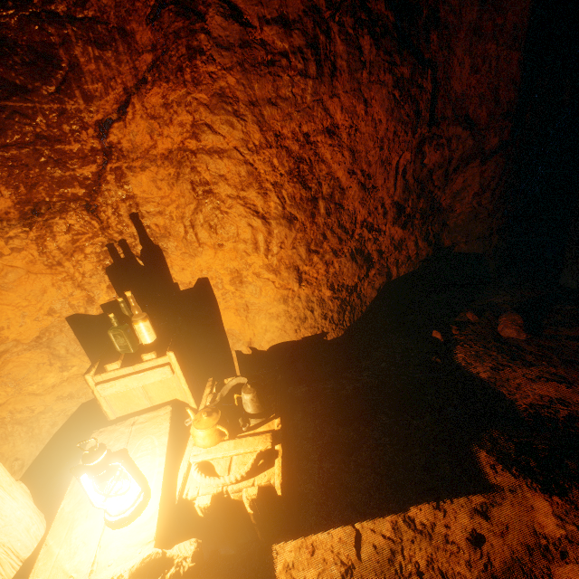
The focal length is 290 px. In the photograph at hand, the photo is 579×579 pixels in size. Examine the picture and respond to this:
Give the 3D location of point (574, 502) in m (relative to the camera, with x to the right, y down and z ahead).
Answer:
(1.59, 1.19, 1.61)

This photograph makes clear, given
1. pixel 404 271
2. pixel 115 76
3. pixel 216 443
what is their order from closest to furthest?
pixel 216 443
pixel 115 76
pixel 404 271

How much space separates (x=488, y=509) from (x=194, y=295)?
282 cm

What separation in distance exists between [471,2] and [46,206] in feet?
13.3

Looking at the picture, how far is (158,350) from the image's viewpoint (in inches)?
90.7

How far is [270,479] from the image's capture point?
1662 mm

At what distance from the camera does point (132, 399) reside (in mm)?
2285

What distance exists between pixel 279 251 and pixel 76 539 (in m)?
2.31

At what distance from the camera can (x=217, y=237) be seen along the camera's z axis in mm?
2693

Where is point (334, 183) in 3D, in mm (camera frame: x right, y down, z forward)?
(439, -1041, 2836)

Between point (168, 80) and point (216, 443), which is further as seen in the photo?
point (168, 80)

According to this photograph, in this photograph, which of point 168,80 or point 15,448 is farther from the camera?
point 15,448

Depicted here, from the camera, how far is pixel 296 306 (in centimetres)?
291

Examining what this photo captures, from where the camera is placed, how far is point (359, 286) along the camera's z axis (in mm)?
3311

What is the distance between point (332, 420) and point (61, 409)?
262 centimetres

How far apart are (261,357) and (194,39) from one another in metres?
2.77

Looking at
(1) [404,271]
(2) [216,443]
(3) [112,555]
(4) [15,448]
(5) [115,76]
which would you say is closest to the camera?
(3) [112,555]

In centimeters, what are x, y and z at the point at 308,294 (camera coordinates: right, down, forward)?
(20, 5, 296)

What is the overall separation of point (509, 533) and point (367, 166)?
292 cm

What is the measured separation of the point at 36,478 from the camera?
103 inches

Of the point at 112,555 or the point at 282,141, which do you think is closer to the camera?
the point at 112,555

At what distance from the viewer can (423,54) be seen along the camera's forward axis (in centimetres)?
264

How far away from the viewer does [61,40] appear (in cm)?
214
